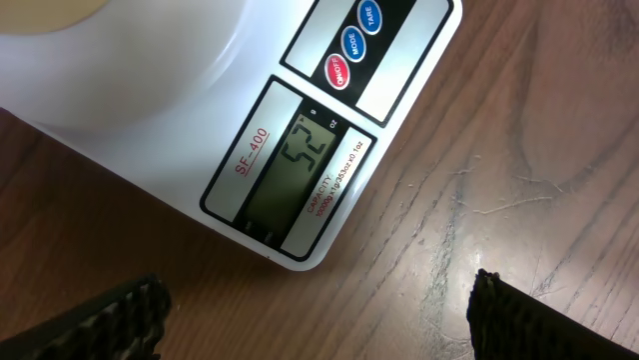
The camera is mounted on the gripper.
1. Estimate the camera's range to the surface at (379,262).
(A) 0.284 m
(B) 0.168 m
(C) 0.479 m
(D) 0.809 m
B
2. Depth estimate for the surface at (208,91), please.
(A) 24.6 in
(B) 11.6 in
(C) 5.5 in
C
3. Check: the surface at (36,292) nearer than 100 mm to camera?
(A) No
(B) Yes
A
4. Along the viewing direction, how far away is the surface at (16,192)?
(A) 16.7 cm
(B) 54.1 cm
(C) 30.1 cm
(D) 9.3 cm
A
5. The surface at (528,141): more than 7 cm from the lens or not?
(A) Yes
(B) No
A
